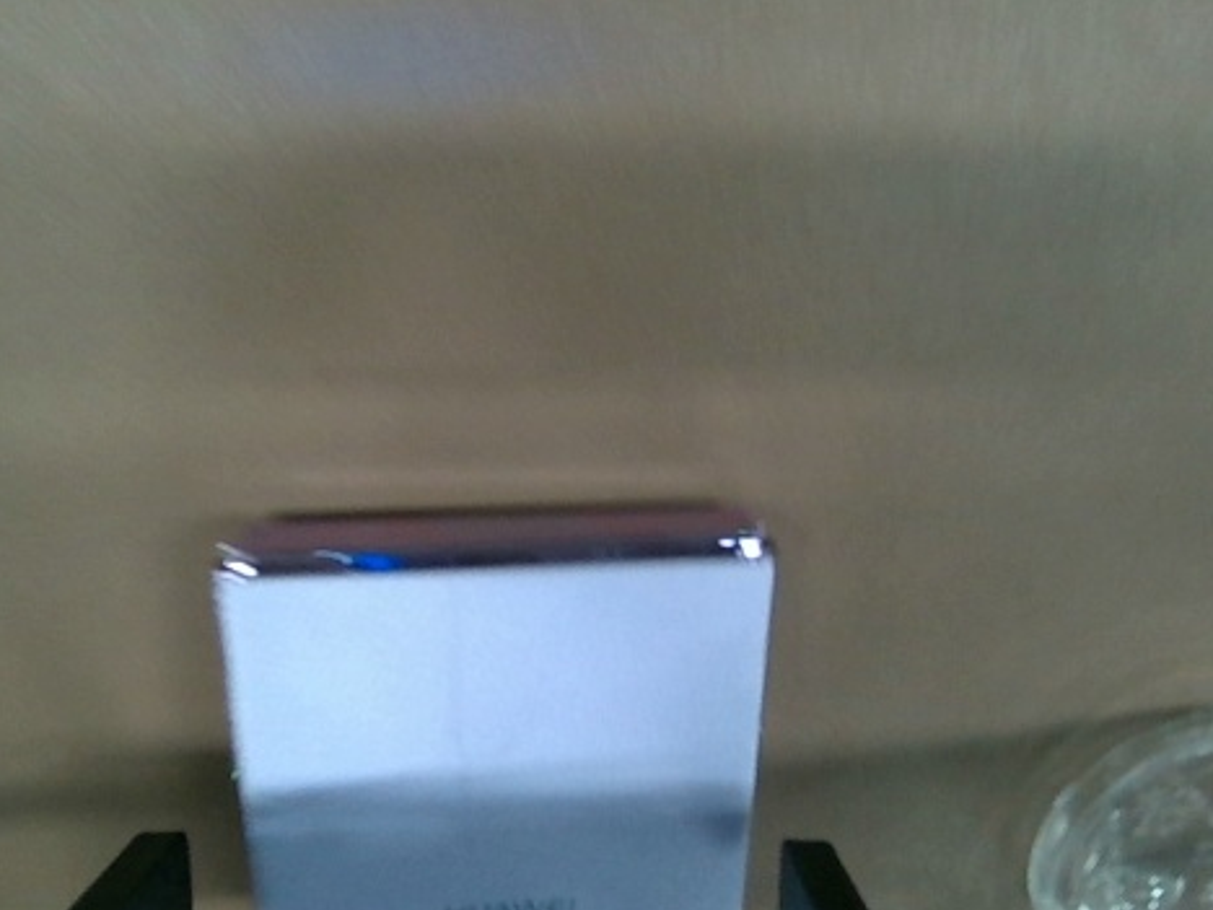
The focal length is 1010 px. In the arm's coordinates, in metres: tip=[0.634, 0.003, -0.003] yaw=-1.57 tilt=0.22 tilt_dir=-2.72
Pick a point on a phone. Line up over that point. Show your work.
Phone: at (493, 768)
Spot straight below the gripper: (495, 864)
Offset right in the picture ≈ 0.001 m
Offset up in the picture ≈ 0.024 m
Picture right, in the arm's axes = (cos(yaw), sin(yaw)) = (cos(-1.57), sin(-1.57)) = (0.001, -1.000)
Picture up, in the arm's axes = (-sin(yaw), cos(yaw)) = (1.000, 0.001)
Move = offset right × picture right + offset up × picture up = 0.001 × (0.001, -1.000) + 0.024 × (1.000, 0.001) = (0.024, -0.001) m
Goal = tip + move = (0.634, 0.003) + (0.024, -0.001) = (0.658, 0.002) m
Distance to move = √(0.024² + (-0.001)²) = 0.024 m
Lined up before moving (within 0.02 m)? 0.024 ≥ 0.02, so no
